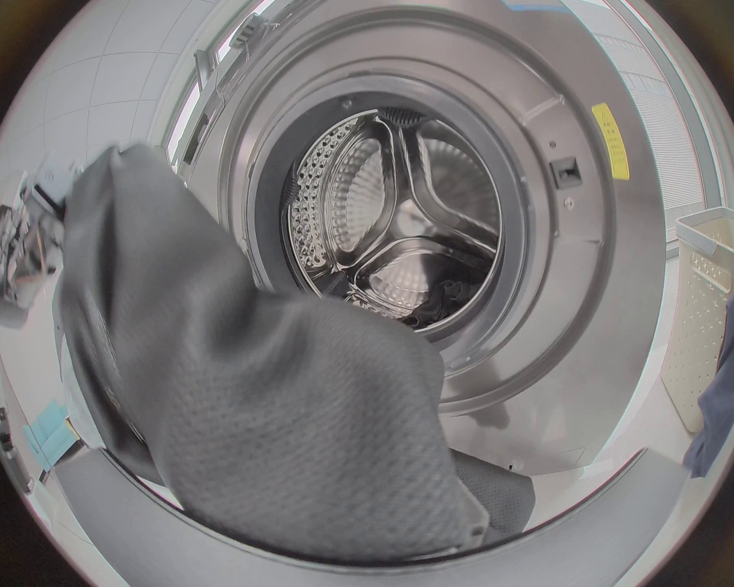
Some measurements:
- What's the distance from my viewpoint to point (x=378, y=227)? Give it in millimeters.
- 456 mm
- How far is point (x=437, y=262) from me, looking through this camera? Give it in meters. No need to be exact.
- 0.44 m
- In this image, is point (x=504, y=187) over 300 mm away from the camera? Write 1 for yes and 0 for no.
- 0
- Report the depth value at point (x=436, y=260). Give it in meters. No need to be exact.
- 0.44 m
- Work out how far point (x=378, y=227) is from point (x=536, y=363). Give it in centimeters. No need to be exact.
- 40 cm
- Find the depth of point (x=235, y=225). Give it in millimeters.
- 260 mm
